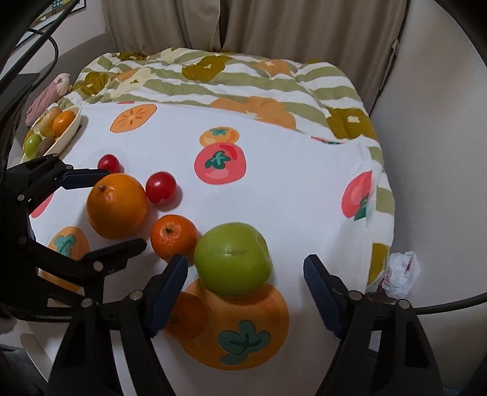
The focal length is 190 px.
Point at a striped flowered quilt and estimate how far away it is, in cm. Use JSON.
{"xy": [243, 79], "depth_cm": 59.7}
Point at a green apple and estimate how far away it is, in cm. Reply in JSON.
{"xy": [232, 259], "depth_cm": 10.3}
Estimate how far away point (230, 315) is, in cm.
12.8
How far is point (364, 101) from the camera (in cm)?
87.8
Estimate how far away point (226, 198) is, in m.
0.179
